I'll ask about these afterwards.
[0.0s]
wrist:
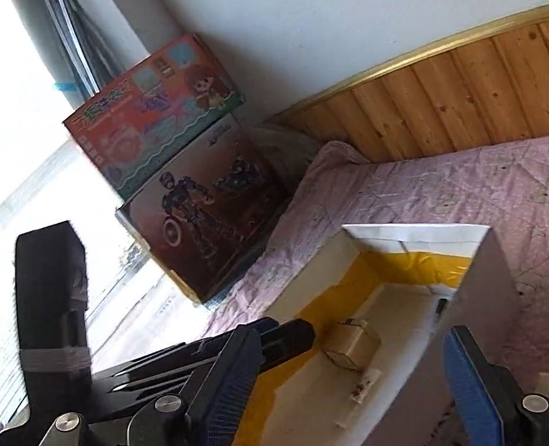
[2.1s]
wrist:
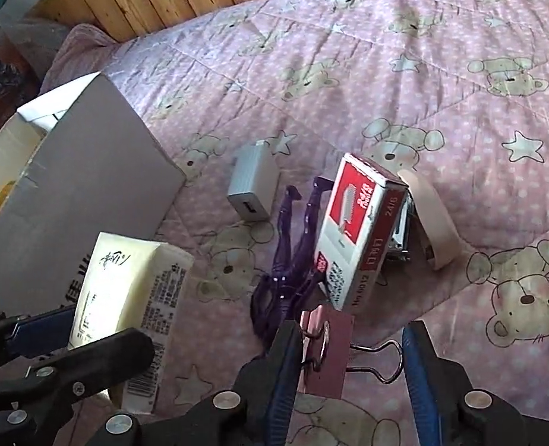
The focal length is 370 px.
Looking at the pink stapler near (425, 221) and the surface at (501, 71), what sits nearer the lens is the pink stapler near (425, 221).
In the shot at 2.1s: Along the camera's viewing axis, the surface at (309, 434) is six inches out.
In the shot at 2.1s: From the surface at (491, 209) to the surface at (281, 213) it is five inches.
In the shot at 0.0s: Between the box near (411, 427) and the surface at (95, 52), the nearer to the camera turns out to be the box near (411, 427).
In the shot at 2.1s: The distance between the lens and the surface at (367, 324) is seven inches.
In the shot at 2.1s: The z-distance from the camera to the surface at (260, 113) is twelve inches.
